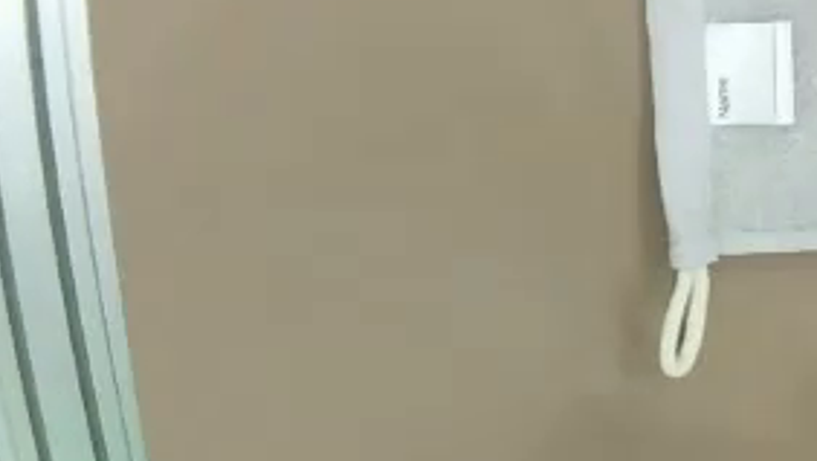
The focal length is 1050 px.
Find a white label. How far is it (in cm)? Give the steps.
Pixel: (746, 56)
Edges: (748, 24), (748, 126)
Apparent size = 126 - 24 = 102 px
Real size ≈ 3.1 cm
Depth = focal length · real size / apparent size = 1050 · 3.1 / 102 = 31.9 cm
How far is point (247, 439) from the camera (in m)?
0.337
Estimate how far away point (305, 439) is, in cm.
33.8
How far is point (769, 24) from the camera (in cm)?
30.3
